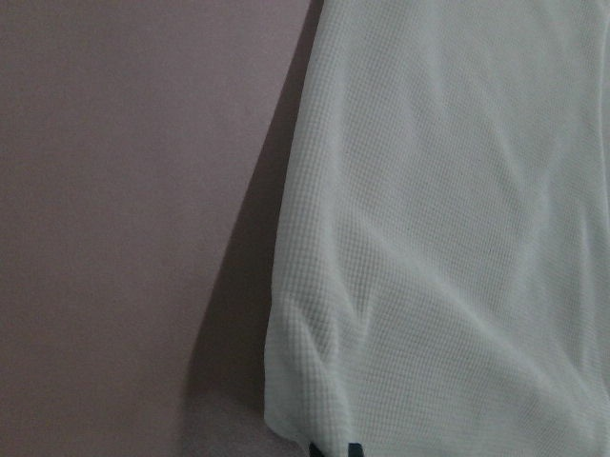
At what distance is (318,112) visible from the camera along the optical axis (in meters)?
0.190

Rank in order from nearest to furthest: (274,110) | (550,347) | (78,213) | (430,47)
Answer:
(78,213), (274,110), (430,47), (550,347)

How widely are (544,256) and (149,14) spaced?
0.788 feet

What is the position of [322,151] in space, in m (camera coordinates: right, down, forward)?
(0.007, -0.033, 0.184)

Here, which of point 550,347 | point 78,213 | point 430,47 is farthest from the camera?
point 550,347

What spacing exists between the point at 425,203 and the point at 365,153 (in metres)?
0.042

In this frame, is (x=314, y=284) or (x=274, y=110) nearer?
(x=314, y=284)

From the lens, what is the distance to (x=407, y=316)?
206mm

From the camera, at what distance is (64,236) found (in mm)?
142

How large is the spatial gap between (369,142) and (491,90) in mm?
95

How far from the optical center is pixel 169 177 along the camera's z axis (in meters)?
0.160

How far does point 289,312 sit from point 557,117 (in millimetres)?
225

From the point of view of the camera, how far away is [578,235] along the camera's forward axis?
27.8 centimetres

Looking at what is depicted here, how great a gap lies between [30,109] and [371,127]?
0.445 ft

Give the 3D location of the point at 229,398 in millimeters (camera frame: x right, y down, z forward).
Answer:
(-28, 62, 164)

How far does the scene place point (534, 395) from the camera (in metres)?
0.247

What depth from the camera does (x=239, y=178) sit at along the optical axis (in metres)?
0.173

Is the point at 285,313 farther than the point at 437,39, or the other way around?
the point at 437,39

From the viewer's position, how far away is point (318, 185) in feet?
0.580

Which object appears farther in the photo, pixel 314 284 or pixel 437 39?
pixel 437 39

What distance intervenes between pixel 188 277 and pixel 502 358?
0.174m

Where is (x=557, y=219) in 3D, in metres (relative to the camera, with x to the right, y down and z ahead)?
(0.153, -0.007, 0.269)

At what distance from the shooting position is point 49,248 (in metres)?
0.140
